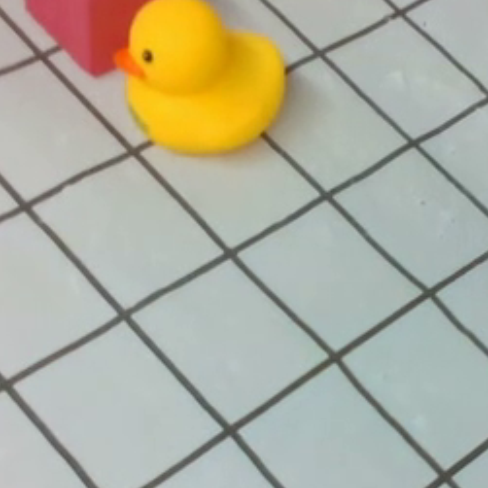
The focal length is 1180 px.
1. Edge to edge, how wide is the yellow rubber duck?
~1.9 inches
